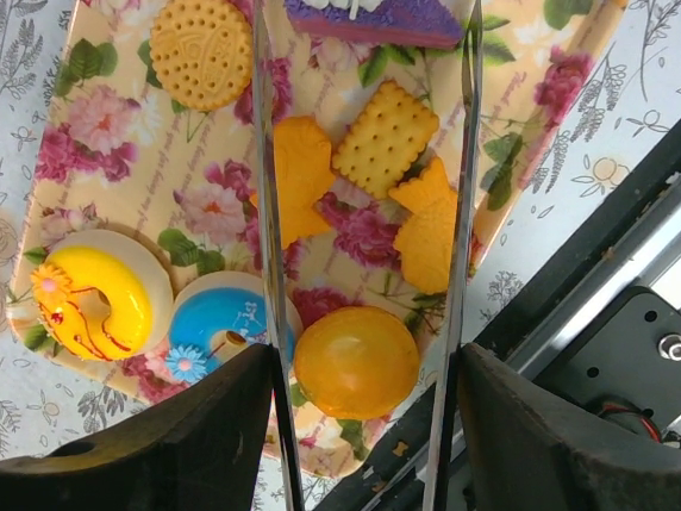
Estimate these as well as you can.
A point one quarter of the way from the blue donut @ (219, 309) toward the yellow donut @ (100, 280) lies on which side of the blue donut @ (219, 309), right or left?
left
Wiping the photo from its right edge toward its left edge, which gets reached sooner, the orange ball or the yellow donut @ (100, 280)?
the orange ball
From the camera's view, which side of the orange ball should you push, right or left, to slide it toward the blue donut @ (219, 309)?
right
